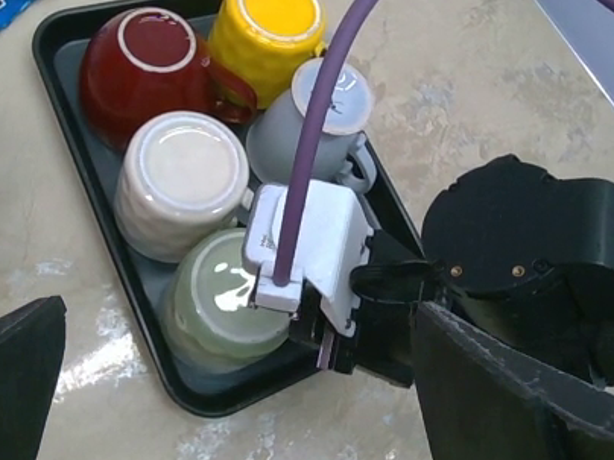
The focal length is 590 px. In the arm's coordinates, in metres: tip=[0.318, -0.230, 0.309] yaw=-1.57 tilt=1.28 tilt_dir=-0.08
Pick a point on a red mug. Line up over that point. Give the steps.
Red mug: at (148, 66)
Where the gripper would land: (140, 419)
Offset right in the picture: about -0.021 m
Offset up in the picture: about 0.227 m
Picture right, in the arm's axes = (cos(yaw), sin(yaw)) = (cos(-1.57), sin(-1.57)) = (0.001, -1.000)
Picture up, in the arm's axes = (-sin(yaw), cos(yaw)) = (1.000, 0.001)
Move = offset right * picture right + offset up * picture up = -0.021 * (0.001, -1.000) + 0.227 * (1.000, 0.001) = (0.227, 0.021) m
Target = tip + move = (0.318, -0.230) + (0.227, 0.021) = (0.545, -0.209) m
Distance to move = sqrt(0.227^2 + 0.021^2) = 0.228 m
Lined up before the move (within 0.02 m)? 0.228 >= 0.02, so no
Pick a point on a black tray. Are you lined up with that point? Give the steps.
Black tray: at (208, 395)
Where the gripper would land: (140, 419)
Offset right in the picture: about 0.046 m
Offset up in the picture: about 0.017 m
Picture right, in the arm's axes = (cos(yaw), sin(yaw)) = (cos(-1.57), sin(-1.57)) = (0.001, -1.000)
Picture up, in the arm's axes = (-sin(yaw), cos(yaw)) = (1.000, 0.001)
Move = offset right * picture right + offset up * picture up = 0.046 * (0.001, -1.000) + 0.017 * (1.000, 0.001) = (0.017, -0.046) m
Target = tip + move = (0.318, -0.230) + (0.017, -0.046) = (0.335, -0.276) m
Distance to move = sqrt(0.017^2 + (-0.046)^2) = 0.049 m
Lined up (within 0.02 m)? 0.049 >= 0.02, so no
